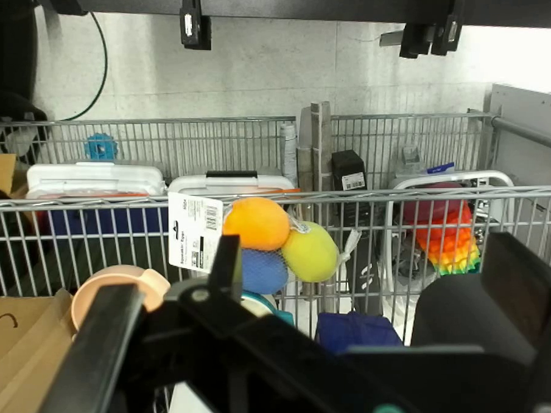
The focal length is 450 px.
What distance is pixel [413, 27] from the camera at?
499 mm.
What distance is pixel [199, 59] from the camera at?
1181 mm.
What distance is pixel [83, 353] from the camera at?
93 mm.
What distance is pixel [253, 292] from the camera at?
562 mm.
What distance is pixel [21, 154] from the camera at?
1207 mm.
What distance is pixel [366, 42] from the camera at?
1175 mm.
